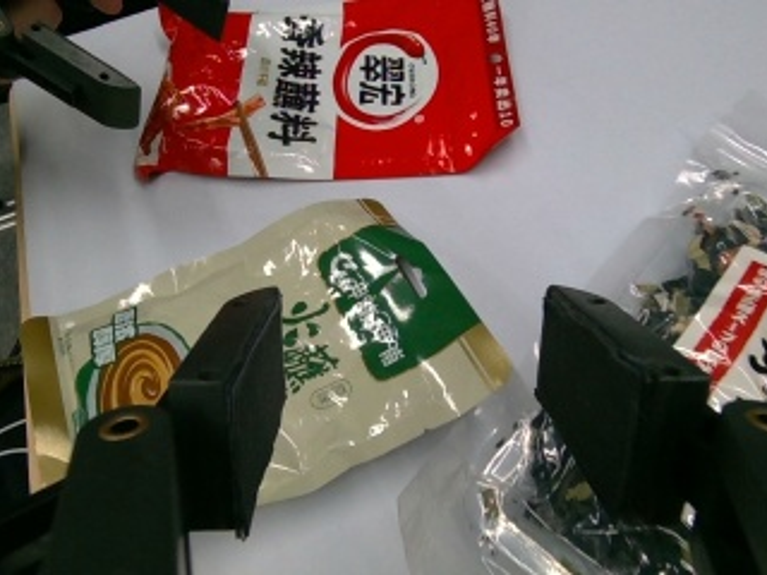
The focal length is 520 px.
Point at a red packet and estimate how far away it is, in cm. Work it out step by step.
Position in the image: (346, 89)
Endpoints: (159, 89), (511, 89)
Size in the image = 511 - 159 = 352 px
True size ~ 19.7 cm
Distance = focal length * true size / size in the image = 520 * 19.7 / 352 = 29.1 cm
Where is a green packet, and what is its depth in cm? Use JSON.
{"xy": [396, 358], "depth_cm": 21.0}
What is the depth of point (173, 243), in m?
0.269
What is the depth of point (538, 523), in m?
0.177
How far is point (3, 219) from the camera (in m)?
1.215
